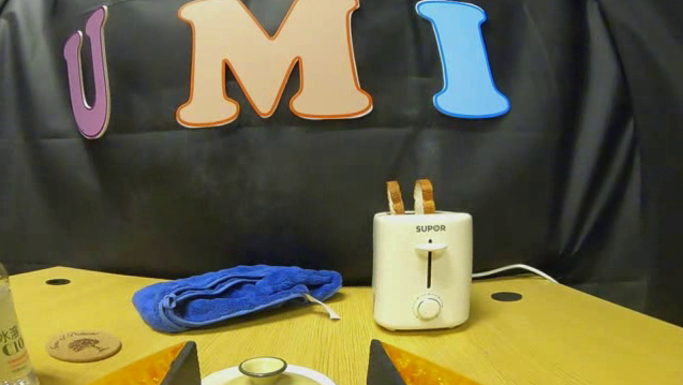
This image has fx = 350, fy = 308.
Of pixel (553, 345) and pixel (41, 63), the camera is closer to pixel (553, 345).
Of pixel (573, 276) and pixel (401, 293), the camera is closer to pixel (401, 293).
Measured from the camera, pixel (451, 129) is 65.5 centimeters away.
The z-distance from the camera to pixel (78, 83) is 56.0 centimeters.
